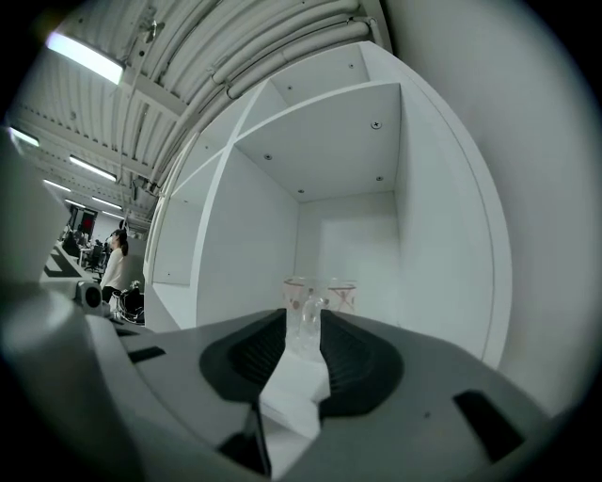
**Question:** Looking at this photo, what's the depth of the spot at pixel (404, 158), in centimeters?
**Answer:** 16.3 centimeters

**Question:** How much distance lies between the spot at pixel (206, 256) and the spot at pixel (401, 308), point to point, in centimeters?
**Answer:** 34.2 centimeters

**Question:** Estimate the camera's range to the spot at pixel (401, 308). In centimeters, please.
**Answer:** 22.5 centimeters

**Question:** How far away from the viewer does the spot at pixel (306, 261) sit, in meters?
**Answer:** 0.361 meters

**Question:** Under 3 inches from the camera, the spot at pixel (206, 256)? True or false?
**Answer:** false

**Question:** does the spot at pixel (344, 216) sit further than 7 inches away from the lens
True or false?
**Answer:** true

